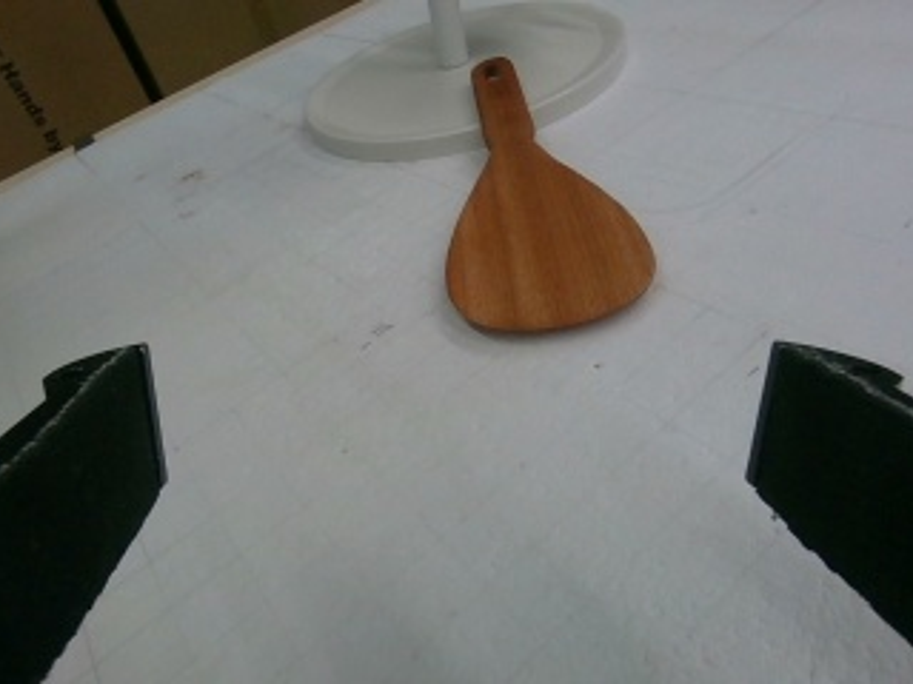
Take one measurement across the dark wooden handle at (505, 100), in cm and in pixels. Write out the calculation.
Real size ≈ 2.3 cm
Opposite edges: (477, 107), (522, 97)
Size in the image = √((522 - 477)² + (107 - 97)²) = 46 px
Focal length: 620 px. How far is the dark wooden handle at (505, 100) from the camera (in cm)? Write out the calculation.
Distance from the camera = focal length × real size / size in the image = 620 × 2.3 / 46 = 31.0 cm
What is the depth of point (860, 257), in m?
0.202
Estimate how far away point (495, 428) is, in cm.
19.3
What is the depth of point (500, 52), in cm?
39.2
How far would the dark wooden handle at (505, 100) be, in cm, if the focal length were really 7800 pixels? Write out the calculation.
Distance from the camera = focal length × real size / size in the image = 7800 × 2.3 / 46 = 390.0 cm
